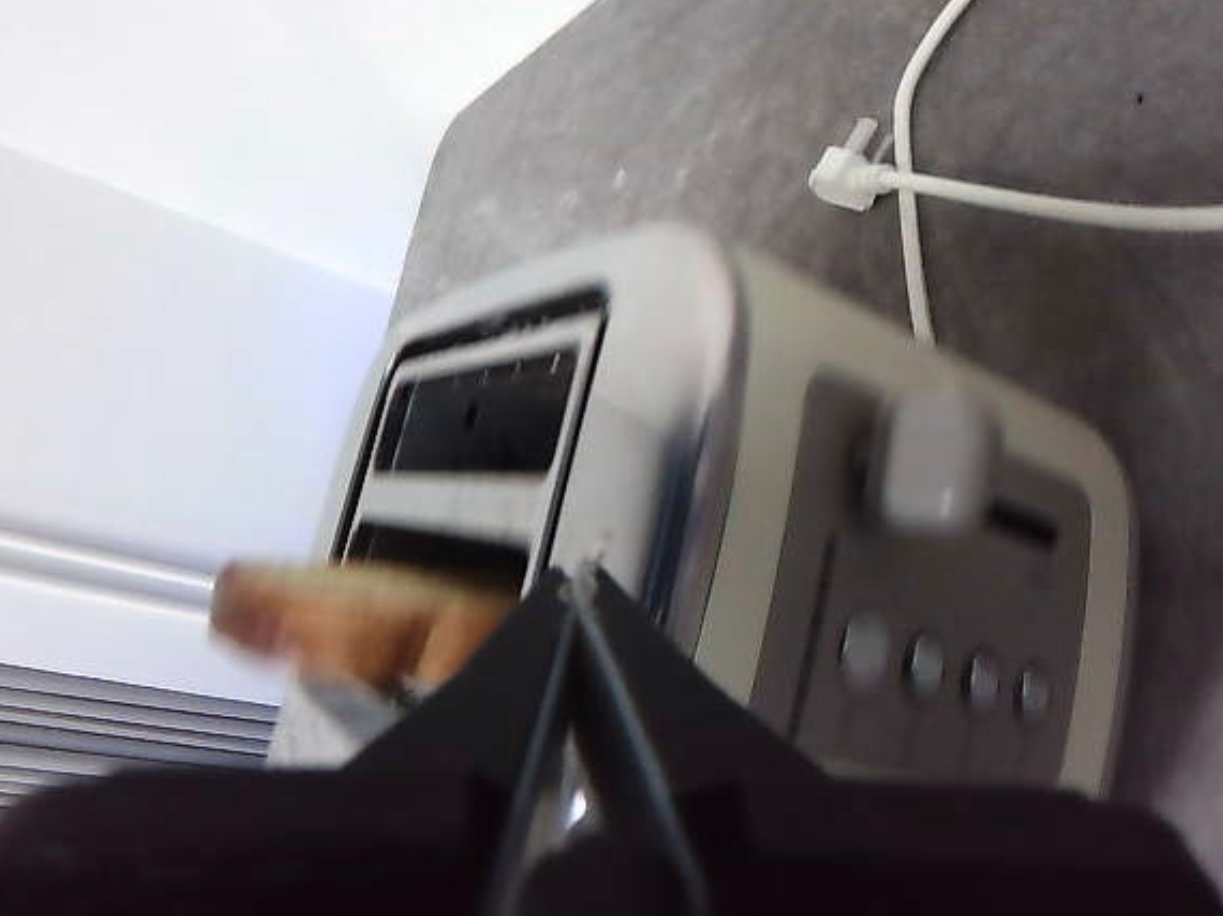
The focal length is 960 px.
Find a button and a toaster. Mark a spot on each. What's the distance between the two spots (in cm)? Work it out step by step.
Button: at (865, 646), depth ≈ 22.4 cm
Toaster: at (655, 406), depth ≈ 22.2 cm
Gap in the image plane ≈ 7.4 cm
Depth gap = 22.4 - 22.2 = 0.2 cm
Distance = sqrt(gap in the image plane^2 + depth gap^2) = sqrt(7.4^2 + 0.2^2) = 7.4 cm
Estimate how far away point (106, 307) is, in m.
1.404
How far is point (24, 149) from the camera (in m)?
1.471
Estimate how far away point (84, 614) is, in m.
1.431
